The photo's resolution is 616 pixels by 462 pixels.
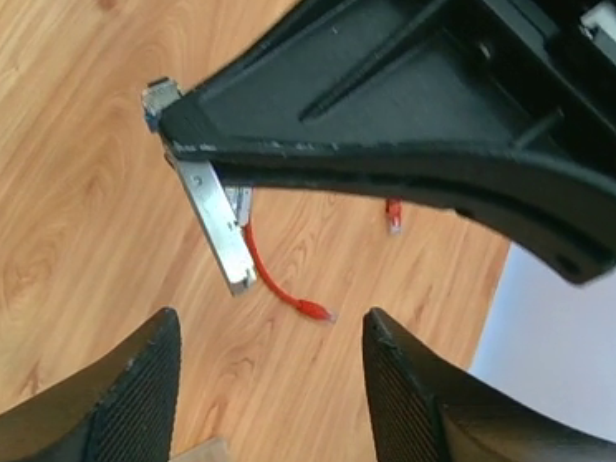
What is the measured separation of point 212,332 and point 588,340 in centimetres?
46.7

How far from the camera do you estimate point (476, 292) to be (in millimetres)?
797

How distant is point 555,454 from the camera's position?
69 mm

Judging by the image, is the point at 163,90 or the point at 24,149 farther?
the point at 24,149

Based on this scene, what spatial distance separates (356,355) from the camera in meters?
0.640

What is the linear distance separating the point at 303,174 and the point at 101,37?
329 millimetres

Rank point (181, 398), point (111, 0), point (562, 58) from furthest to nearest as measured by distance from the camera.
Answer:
point (181, 398)
point (111, 0)
point (562, 58)

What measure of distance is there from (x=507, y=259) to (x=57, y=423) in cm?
81.8

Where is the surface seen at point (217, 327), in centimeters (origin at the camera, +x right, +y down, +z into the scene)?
(-7.3, 7.8, 51.7)

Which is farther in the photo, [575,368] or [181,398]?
[575,368]

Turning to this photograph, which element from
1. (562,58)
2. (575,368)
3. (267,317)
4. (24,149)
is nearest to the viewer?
(562,58)

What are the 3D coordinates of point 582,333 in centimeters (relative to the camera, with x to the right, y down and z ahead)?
(32.0, 12.0, 76.0)

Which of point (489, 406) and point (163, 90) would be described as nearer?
point (489, 406)

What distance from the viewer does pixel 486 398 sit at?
0.096 m

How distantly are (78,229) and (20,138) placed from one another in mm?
70

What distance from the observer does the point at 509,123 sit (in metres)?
0.157

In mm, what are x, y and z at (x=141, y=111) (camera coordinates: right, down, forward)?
(-121, -86, 461)

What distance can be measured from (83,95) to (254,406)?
0.950 ft

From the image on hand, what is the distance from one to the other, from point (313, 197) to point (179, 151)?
43.5 centimetres

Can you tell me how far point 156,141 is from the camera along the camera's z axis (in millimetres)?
470

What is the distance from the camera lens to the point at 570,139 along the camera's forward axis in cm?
15.1

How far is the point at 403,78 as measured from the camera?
0.527ft

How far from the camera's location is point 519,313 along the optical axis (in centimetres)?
82.0
